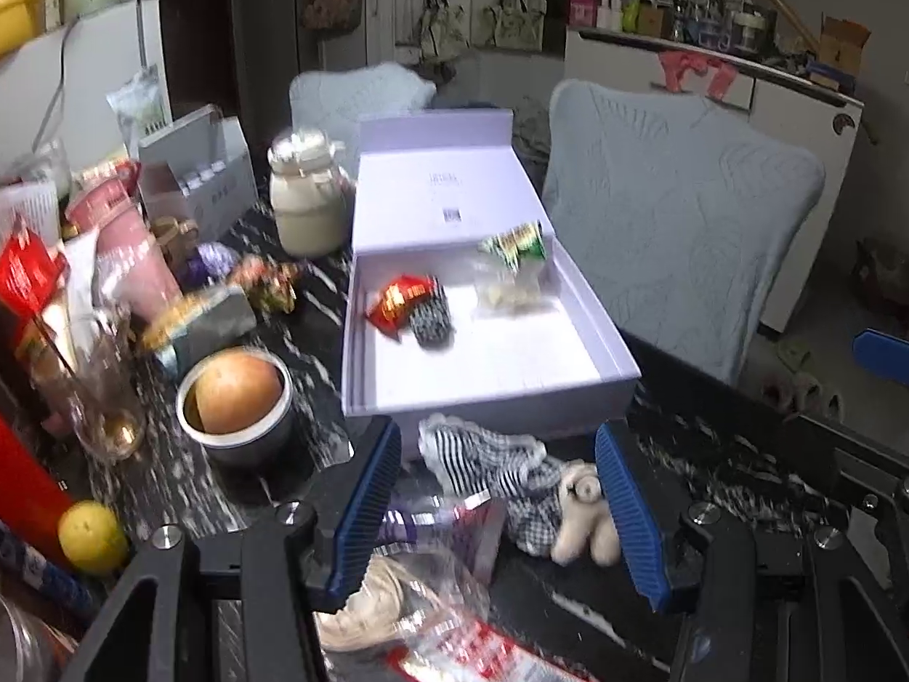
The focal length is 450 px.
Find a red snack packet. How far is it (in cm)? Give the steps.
Position in the image: (388, 312)
Edges: (377, 328), (419, 276)
Apparent size = √((419 - 377)² + (328 - 276)²) = 67 px
Actual size ≈ 6.6 cm
Distance from the camera = focal length · actual size / apparent size = 450 · 6.6 / 67 = 44.3 cm
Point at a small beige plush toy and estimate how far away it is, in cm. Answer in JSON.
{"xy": [586, 515], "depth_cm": 24.0}
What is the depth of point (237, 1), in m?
2.534
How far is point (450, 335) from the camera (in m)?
0.433
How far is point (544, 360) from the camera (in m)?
0.411
